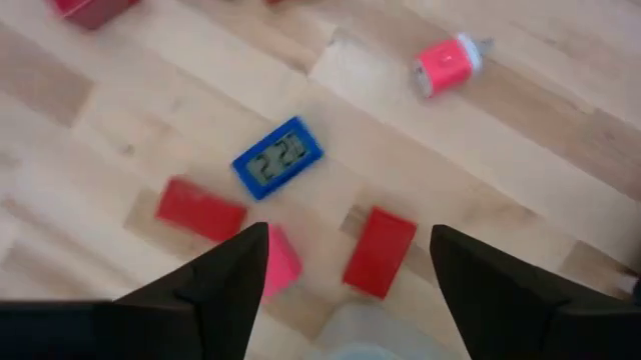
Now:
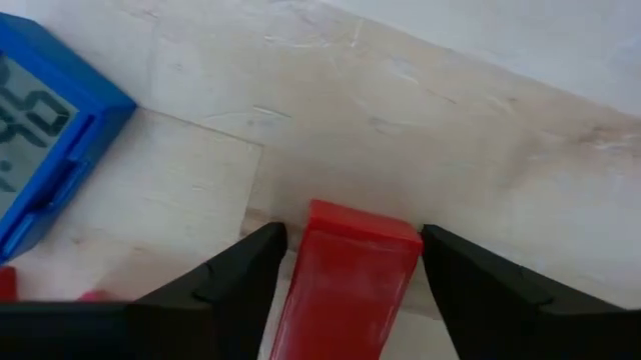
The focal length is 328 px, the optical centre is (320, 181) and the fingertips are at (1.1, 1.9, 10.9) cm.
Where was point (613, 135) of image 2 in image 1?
[511, 210]
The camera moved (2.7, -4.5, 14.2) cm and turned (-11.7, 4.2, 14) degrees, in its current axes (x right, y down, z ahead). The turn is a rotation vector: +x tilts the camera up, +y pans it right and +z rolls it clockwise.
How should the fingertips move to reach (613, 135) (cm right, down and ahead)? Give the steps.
Same point in image 1: (511, 210)
Lens distortion: small
Corrected for the turn = (511, 210) rotated by (11.7, -4.2, -14) degrees = (476, 100)
Parallax in x = 476 - 613 = -137 px
Pixels from centre = 476 - 320 = 156 px
Depth = (focal length × move right - pixels from centre × move ahead) / parallax = (328 × 2.7 - 156 × 14.2) / (-137) = (885.6 - 2215.2) / (-137) = -1329.6 / (-137) = 9.7 cm
Right of the camera = (x - centre x) × depth / focal length = (613 - 320) × 9.7 / 328 = 8.7 cm
Down from the camera = (y - centre y) × depth / focal length = (135 - 181) × 9.7 / 328 = -1.4 cm
Offset = (right, down, depth) - fingertips = (8.7, -1.4, 9.7) - (1.1, 1.9, 10.9) = (7.6, -3.3, -1.2) cm
Between the fingers? no
